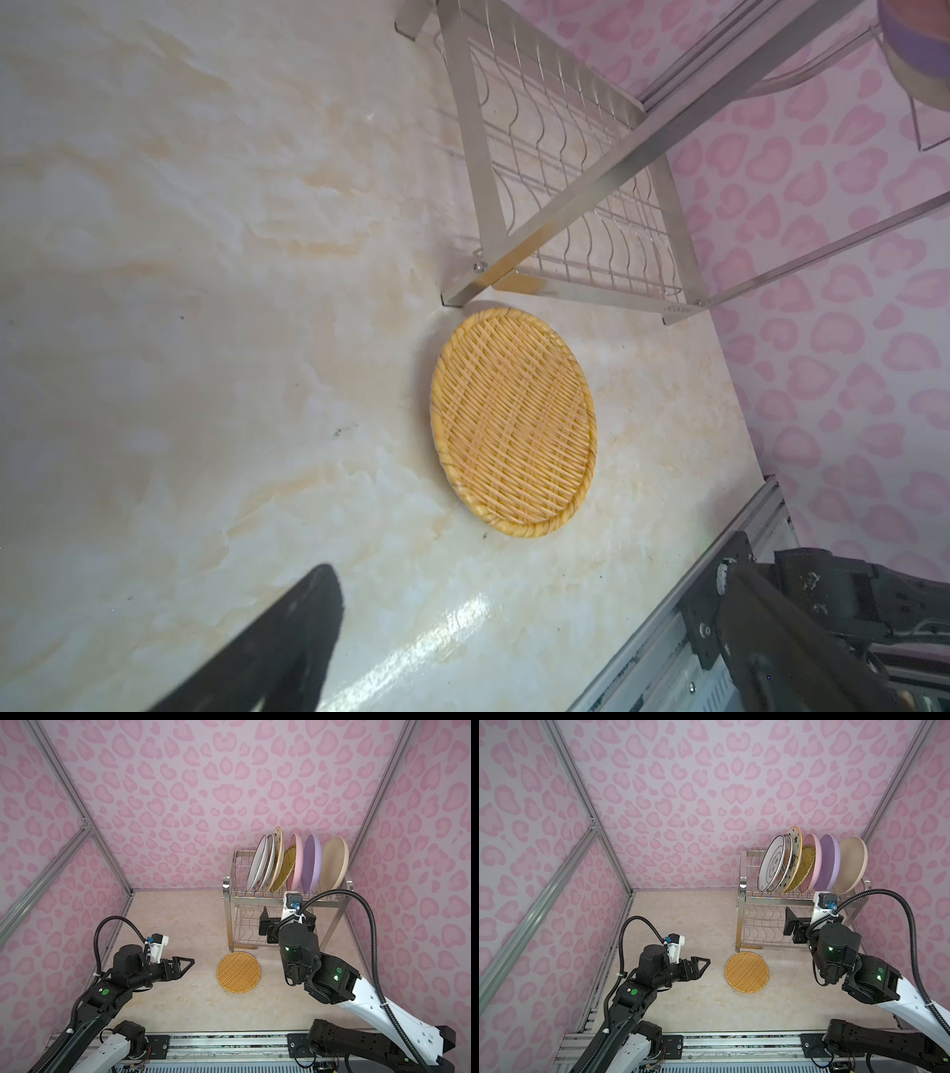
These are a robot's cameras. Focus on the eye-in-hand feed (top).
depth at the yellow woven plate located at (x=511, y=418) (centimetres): 33.9
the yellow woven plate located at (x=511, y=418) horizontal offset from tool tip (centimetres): left 1.5
